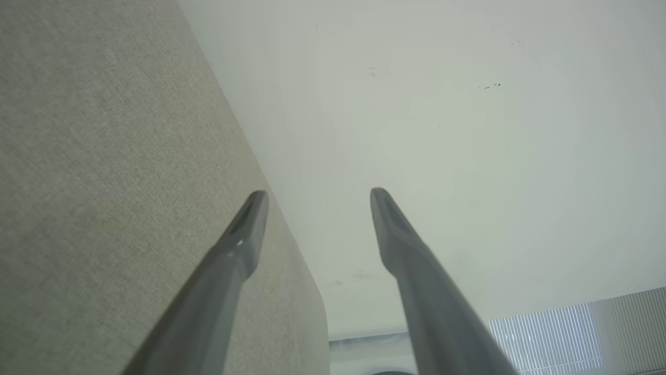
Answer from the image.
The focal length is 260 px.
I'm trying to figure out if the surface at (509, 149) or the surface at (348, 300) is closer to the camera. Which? Between the surface at (509, 149) and the surface at (348, 300), the lens is nearest to the surface at (509, 149).
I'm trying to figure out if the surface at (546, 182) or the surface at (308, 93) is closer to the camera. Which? Between the surface at (546, 182) and the surface at (308, 93), the lens is nearest to the surface at (308, 93).
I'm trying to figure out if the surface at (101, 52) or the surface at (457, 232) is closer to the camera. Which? Between the surface at (101, 52) and the surface at (457, 232), the lens is nearest to the surface at (101, 52).
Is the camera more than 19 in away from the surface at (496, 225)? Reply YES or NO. YES
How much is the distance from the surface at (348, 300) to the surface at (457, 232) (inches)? From the surface at (348, 300) to the surface at (457, 232) it is 20.4 in.
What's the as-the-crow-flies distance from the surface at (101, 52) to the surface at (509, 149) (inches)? Between the surface at (101, 52) and the surface at (509, 149), the distance is 32.2 in.
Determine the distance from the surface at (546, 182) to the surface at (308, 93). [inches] The Euclidean distance from the surface at (546, 182) to the surface at (308, 93) measures 29.4 in.
